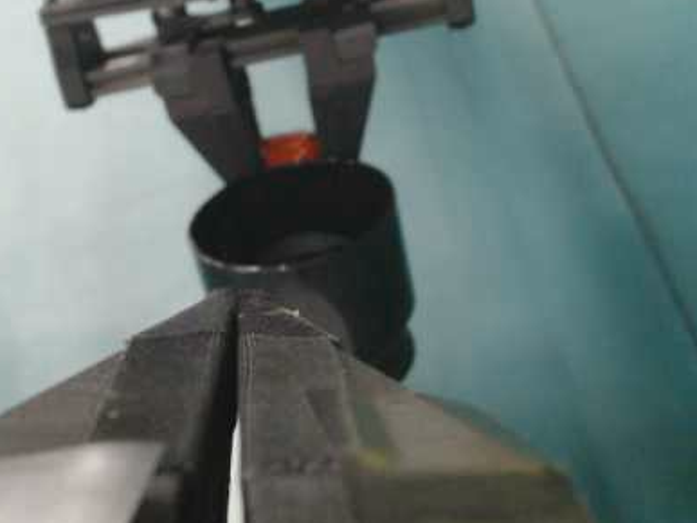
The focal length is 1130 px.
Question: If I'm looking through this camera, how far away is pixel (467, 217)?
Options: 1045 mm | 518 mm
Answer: 518 mm

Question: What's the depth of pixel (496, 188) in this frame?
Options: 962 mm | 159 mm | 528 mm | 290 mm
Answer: 528 mm

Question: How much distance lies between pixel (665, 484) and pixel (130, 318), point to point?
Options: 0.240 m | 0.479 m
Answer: 0.240 m

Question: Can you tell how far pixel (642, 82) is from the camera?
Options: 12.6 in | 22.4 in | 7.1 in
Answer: 22.4 in

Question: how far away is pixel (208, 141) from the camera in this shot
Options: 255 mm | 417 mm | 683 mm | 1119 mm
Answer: 417 mm

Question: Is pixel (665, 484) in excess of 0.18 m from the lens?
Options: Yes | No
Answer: Yes

